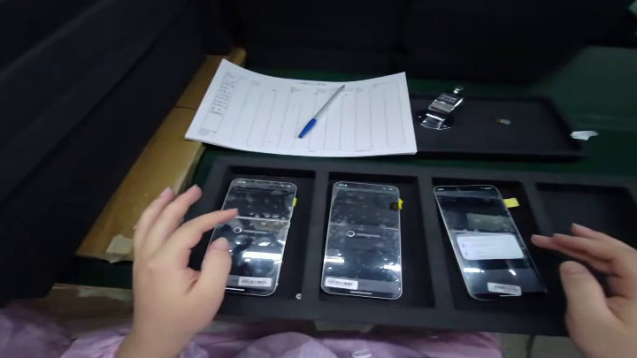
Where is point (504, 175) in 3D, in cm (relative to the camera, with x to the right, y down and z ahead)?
(21.7, -0.4, 34.4)

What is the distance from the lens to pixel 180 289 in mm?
173

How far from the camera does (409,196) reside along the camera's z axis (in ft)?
1.065

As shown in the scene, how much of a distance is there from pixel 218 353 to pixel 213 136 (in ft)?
1.250

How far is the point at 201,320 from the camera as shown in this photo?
0.178m

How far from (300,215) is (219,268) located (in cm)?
12.7

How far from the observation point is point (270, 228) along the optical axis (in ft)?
0.942

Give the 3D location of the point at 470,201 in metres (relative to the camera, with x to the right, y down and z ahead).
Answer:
(0.172, 0.036, 0.327)

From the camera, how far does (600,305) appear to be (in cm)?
19.1

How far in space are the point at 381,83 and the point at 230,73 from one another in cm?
23.5

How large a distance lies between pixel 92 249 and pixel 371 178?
1.024 feet

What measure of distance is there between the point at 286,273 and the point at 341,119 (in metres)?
0.295

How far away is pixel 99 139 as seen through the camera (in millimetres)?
261

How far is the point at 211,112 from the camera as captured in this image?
0.396 metres

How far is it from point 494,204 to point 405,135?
153 mm

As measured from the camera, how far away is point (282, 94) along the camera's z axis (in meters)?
0.463

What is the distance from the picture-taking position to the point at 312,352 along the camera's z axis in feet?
0.685

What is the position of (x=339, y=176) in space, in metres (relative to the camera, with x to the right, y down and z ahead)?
(0.024, -0.003, 0.337)
